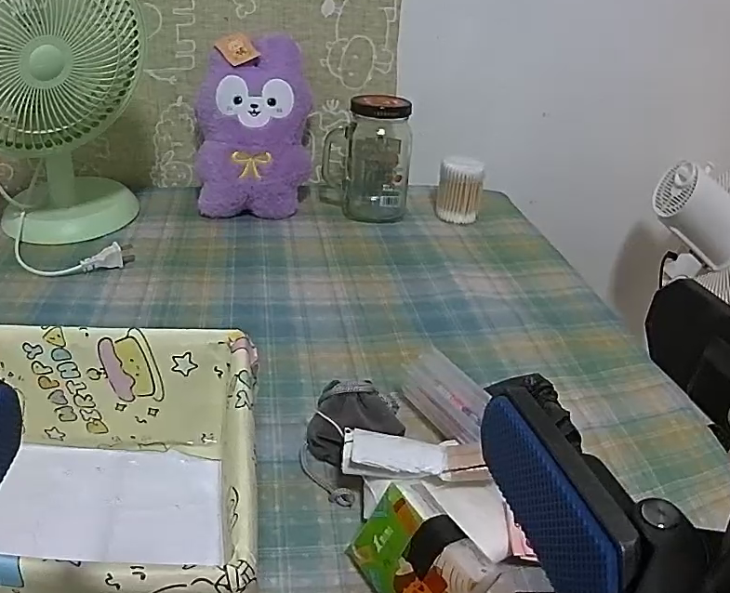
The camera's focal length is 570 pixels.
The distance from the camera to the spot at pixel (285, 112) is 63.4 centimetres.
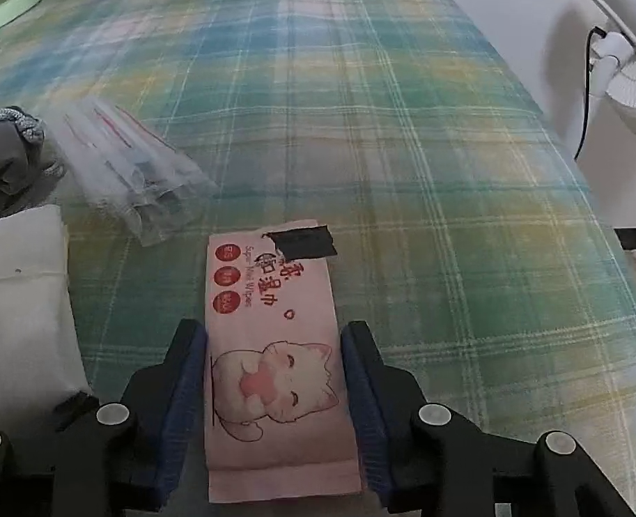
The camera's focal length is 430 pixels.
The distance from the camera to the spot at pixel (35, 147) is 16.5 centimetres.
